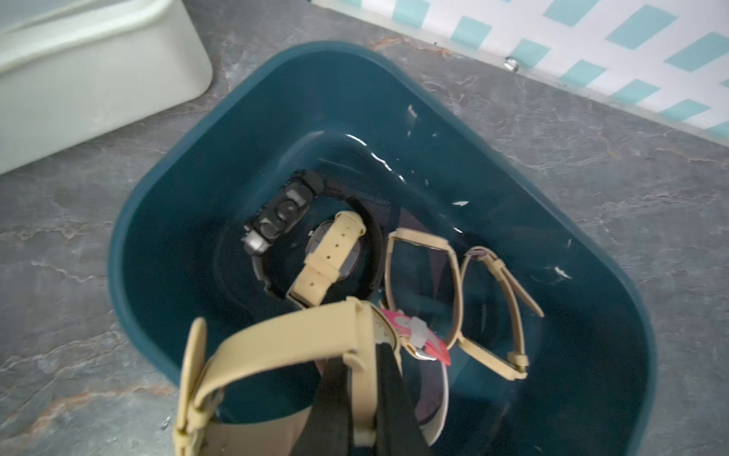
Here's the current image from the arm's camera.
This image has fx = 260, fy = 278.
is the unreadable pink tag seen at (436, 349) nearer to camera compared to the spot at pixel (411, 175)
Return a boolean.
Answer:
True
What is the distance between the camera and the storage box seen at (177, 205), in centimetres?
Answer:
12.5 cm.
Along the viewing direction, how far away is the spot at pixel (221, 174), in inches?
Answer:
It's 5.6 in away.
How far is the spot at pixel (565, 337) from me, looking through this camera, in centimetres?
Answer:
16.5 cm.
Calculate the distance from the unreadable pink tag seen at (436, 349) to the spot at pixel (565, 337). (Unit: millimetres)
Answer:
Straight line: 95 mm.
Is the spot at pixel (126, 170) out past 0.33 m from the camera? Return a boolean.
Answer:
False
